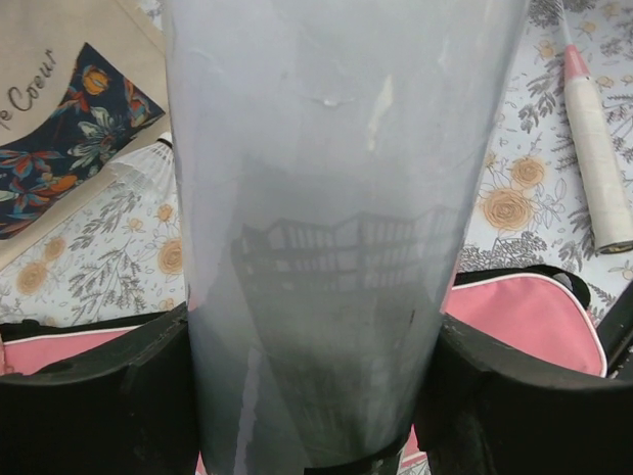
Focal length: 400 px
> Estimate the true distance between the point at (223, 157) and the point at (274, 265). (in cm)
Approximately 2.0 cm.
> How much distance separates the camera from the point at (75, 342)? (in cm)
Approximately 38.6 cm.
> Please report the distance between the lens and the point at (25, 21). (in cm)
Approximately 28.1 cm.
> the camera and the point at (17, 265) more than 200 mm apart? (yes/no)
Yes.
